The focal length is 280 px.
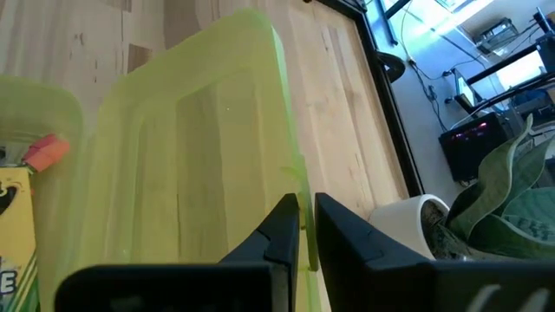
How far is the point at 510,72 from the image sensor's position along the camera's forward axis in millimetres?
3517

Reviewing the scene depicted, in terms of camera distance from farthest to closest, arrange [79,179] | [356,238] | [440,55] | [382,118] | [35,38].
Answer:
[440,55] > [382,118] > [35,38] > [79,179] > [356,238]

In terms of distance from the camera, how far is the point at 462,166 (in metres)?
2.72

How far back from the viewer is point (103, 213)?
209 millimetres

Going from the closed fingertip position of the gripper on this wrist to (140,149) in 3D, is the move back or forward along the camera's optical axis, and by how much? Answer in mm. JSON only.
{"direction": "forward", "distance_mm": 121}

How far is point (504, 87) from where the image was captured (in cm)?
355.2

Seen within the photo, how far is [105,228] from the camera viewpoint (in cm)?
20.6

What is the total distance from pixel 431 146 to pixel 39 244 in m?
3.02

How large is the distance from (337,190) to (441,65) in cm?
410.4

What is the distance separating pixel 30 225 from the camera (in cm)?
17.5

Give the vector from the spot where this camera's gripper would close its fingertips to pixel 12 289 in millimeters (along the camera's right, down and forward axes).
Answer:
(-166, 58, 51)

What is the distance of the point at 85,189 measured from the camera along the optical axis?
0.21 m

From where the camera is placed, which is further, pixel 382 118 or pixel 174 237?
pixel 382 118

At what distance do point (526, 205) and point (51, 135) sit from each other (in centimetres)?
41.6

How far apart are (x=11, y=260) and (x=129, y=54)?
194 mm

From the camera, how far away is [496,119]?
2602mm

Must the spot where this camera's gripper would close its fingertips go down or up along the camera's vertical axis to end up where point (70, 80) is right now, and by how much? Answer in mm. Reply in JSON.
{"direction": "up", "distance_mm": 83}

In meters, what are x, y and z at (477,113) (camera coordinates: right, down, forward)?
(2.328, -0.521, 3.360)

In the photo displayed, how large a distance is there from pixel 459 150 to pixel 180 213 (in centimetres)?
313.9

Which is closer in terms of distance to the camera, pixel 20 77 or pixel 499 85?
pixel 20 77

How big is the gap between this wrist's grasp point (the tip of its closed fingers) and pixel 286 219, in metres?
0.03

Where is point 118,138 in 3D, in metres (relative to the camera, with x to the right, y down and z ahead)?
(-0.134, -0.015, 0.227)

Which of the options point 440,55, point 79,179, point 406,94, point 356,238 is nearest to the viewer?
point 356,238

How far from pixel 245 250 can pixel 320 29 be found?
0.51 metres

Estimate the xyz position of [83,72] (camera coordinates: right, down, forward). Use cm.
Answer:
(-17.3, -7.3, 24.1)

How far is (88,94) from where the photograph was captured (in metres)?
0.24
